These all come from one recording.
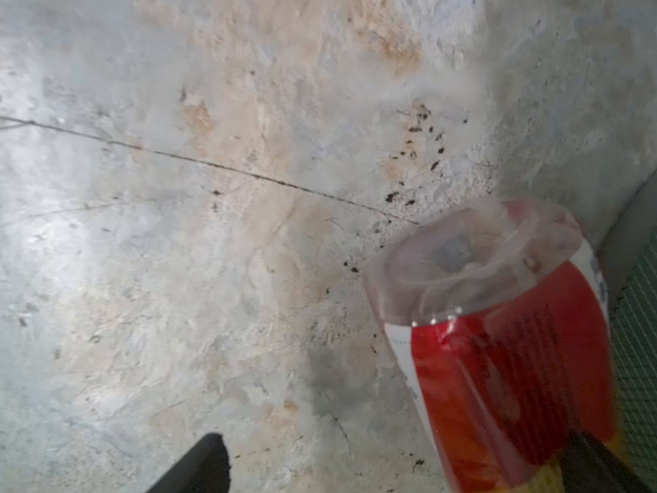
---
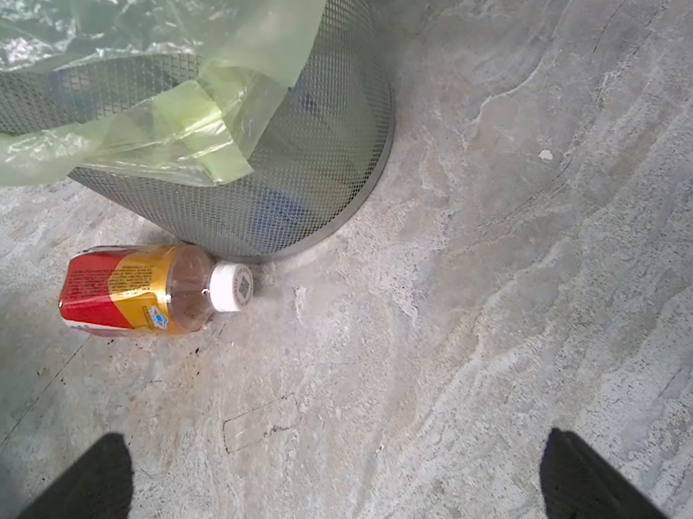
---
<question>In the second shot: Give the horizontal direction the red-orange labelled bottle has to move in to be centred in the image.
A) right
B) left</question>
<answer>A)</answer>
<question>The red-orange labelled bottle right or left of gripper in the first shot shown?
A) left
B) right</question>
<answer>B)</answer>
